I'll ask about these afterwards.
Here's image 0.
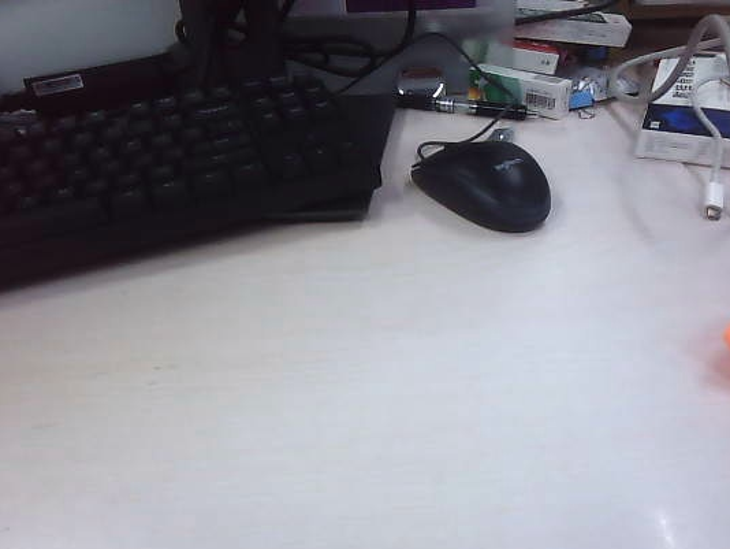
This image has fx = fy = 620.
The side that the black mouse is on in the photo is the right.
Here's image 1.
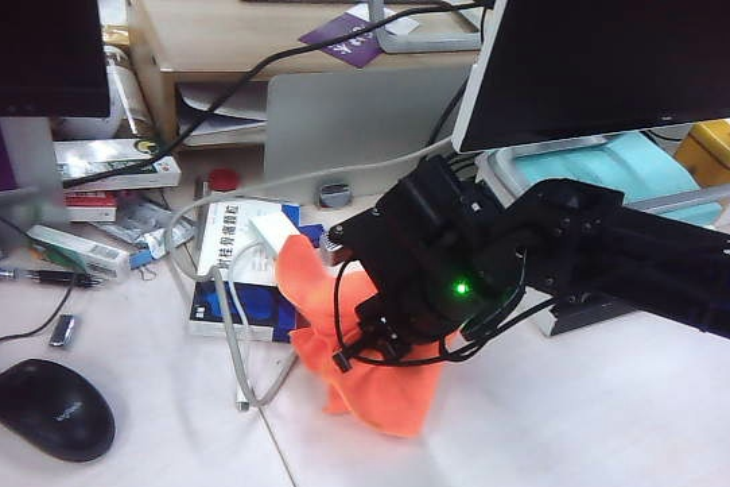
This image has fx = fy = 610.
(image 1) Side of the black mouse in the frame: left.
